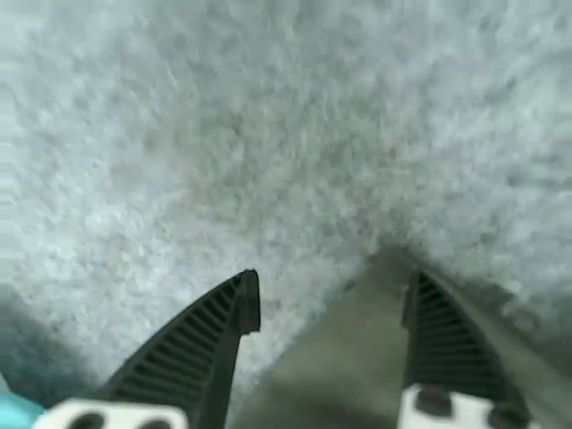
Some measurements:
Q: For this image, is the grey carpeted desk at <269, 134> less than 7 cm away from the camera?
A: No
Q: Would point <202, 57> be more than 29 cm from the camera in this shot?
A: No
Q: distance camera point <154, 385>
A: The camera is 8.4 cm from point <154, 385>.
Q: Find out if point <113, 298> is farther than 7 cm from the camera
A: Yes
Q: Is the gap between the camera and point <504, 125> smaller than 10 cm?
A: No
